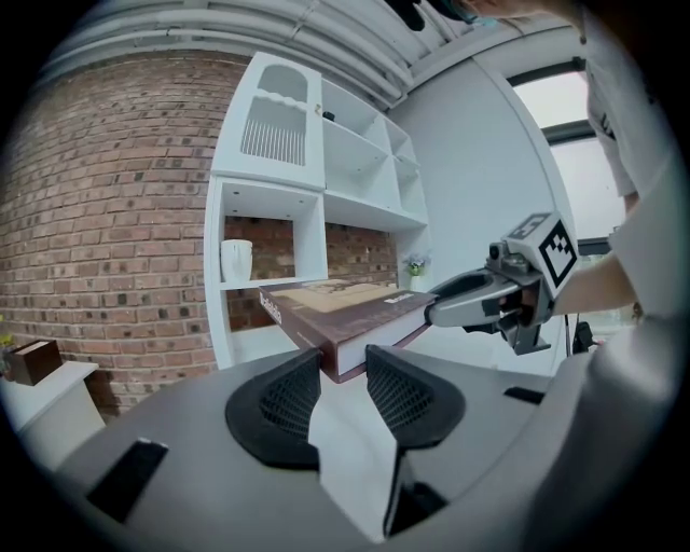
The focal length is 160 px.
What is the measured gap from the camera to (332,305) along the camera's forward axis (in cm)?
14.2

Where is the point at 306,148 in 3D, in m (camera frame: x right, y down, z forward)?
(-0.111, -0.371, 0.407)

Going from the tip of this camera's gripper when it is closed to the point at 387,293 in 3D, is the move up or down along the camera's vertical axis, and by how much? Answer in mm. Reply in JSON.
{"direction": "up", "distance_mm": 31}

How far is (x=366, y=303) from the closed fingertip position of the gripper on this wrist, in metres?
0.047

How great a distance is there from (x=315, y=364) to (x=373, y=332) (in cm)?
4.7

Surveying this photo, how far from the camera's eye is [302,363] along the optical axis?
0.093 m

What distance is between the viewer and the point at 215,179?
28.3cm

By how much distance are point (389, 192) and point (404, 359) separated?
788 millimetres

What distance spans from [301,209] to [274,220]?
0.684 ft

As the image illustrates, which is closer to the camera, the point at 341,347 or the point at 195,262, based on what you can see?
the point at 341,347

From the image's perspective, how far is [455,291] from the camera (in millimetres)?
199

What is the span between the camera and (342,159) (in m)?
0.704

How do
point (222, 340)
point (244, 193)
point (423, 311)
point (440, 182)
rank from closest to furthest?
point (423, 311)
point (222, 340)
point (244, 193)
point (440, 182)

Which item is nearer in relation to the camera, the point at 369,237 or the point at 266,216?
the point at 266,216

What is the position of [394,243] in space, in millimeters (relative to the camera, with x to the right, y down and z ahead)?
(365, -221, 1156)

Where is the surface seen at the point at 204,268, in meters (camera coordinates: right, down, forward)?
(-0.291, -0.009, 0.278)

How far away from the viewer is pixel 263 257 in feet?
2.072

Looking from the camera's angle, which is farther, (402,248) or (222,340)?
(402,248)

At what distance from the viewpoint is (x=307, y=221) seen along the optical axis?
0.507m

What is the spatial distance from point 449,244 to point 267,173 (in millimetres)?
929

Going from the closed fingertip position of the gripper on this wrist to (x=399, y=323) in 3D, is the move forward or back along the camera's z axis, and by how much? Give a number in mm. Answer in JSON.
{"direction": "forward", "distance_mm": 20}

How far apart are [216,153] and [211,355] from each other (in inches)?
26.42

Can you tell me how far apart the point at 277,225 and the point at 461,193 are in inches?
42.02

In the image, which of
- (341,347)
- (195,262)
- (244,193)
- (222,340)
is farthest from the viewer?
(195,262)

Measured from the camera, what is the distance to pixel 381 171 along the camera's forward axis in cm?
73.6

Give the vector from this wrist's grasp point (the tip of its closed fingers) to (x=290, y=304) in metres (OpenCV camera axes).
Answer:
(-0.057, -0.025, 0.033)

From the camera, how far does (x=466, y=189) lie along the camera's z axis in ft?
2.635
